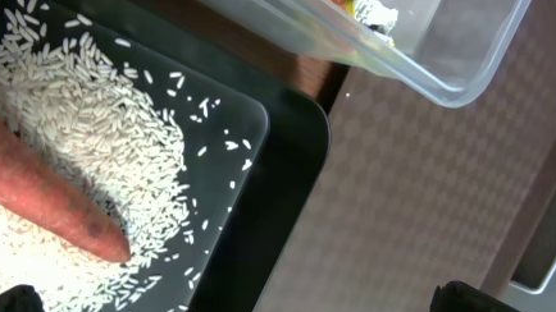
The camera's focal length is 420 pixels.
distance from the point at 12,53 to the point at 245,4?
A) 3.4 cm
B) 9.7 cm
C) 5.7 cm
D) 16.5 cm
B
Determine the additional camera distance of the point at 554,287 over the point at 309,266.
A) 9.5 cm
B) 6.6 cm
C) 13.8 cm
D) 4.6 cm
C
Of the point at 245,4 and the point at 12,53, is the latter farther from the camera?
A) Yes
B) No
B
Is it the case that the point at 396,131 lies farther from the camera than the point at 165,114?
A) No
B) Yes
B
Let me know whether the point at 81,99 is farther from the camera than 10 cm.
A) Yes
B) No
A
Distance from the point at 81,99 to the point at 165,114?
A) 6.9 cm
B) 2.3 cm
C) 3.9 cm
C
